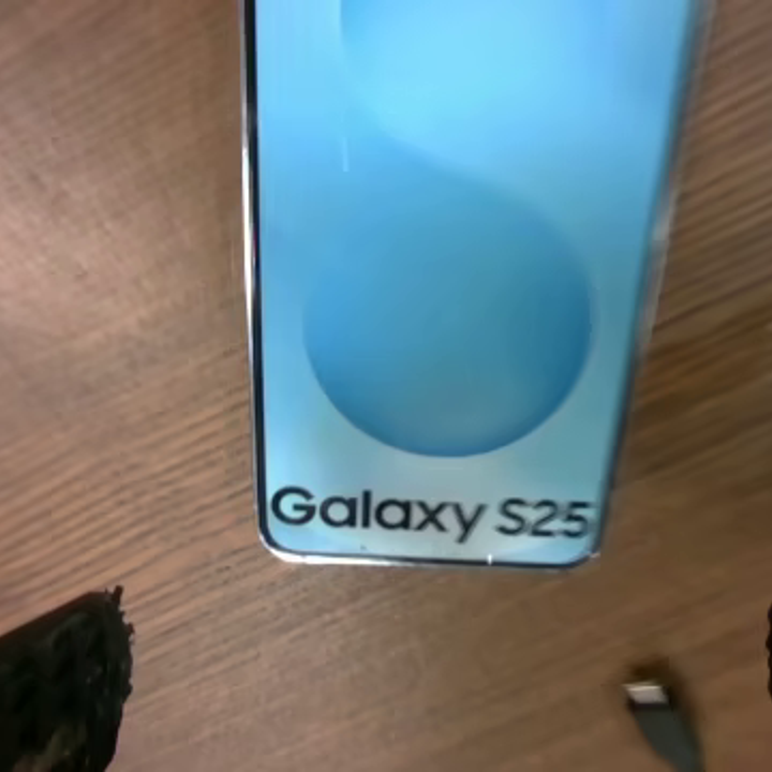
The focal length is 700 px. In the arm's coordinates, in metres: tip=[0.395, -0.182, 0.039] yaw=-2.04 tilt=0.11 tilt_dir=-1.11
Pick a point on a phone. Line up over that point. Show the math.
Phone: at (459, 121)
Spot straight below the gripper: (447, 482)
Gap right in the image ≈ 0.001 m
Gap up in the image ≈ 0.066 m
Image right, in the arm's axes = (cos(yaw), sin(yaw)) = (cos(-2.04), sin(-2.04)) = (-0.452, -0.892)
Image up, in the arm's axes = (-sin(yaw), cos(yaw)) = (0.892, -0.452)
Move = gap right * image right + gap up * image up = 0.001 * (-0.452, -0.892) + 0.066 * (0.892, -0.452) = (0.058, -0.031) m
Target = tip + move = (0.395, -0.182) + (0.058, -0.031) = (0.453, -0.213) m
Length of the move = sqrt(0.058^2 + (-0.031)^2) = 0.066 m
Already lined up (within 0.02 m)? 0.066 >= 0.02, so no
